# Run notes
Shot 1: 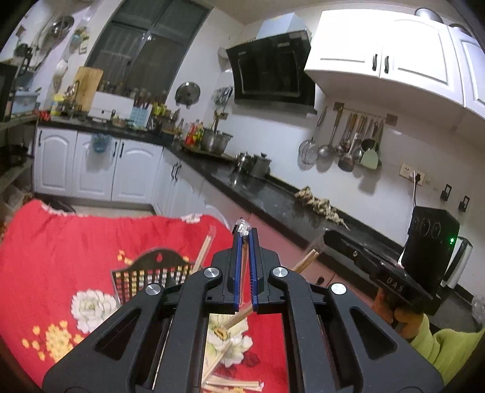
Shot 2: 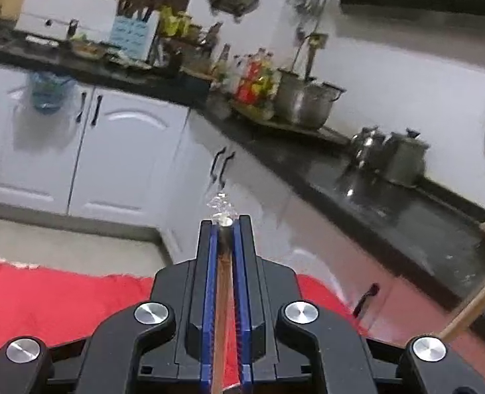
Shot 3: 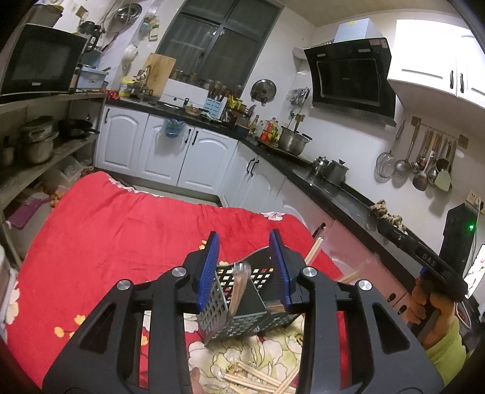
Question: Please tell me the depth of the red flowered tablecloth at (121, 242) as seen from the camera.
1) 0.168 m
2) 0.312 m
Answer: 2)

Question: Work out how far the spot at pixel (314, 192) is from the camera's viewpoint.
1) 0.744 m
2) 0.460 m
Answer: 1)

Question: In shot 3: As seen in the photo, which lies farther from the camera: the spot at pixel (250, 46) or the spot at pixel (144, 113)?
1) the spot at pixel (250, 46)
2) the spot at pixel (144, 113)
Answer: 1)

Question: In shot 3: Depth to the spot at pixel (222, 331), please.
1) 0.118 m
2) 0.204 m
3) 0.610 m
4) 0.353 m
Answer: 2)

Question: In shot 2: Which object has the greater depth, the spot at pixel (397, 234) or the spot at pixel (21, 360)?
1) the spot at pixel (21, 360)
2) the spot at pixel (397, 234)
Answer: 2)

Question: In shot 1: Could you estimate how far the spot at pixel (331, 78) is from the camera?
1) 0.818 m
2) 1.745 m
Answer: 1)

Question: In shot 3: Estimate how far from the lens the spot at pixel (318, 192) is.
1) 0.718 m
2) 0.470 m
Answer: 1)

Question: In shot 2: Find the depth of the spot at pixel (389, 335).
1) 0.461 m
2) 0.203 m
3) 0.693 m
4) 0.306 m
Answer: 3)

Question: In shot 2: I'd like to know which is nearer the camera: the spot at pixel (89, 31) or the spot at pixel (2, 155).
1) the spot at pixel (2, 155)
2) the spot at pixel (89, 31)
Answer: 1)

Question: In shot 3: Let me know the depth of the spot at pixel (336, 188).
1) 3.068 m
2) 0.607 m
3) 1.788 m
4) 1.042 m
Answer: 4)

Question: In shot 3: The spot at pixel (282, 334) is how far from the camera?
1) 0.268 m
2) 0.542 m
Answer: 1)

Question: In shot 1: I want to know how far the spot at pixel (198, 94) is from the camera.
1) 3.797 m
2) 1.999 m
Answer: 2)

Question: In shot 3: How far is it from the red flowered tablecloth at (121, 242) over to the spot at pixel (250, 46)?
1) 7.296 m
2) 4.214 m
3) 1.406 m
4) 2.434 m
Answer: 4)

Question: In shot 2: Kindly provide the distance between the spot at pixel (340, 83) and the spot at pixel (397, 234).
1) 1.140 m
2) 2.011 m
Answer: 1)

